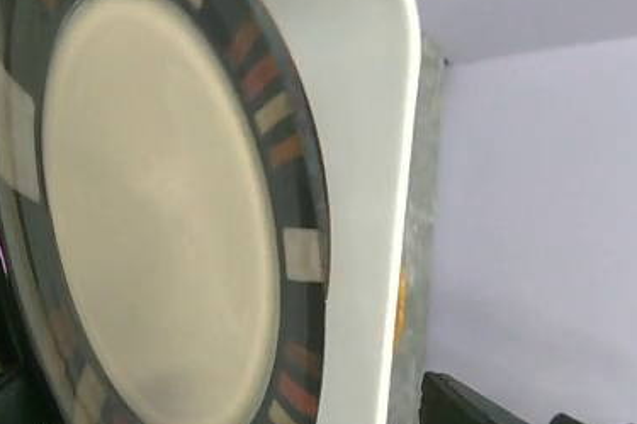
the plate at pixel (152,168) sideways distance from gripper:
Left by 0.031 m.
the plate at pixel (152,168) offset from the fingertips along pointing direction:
0.093 m.
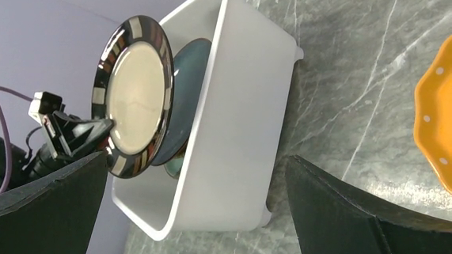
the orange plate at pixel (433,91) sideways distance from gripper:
Right by 0.222 m.
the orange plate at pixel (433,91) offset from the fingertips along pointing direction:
0.130 m.
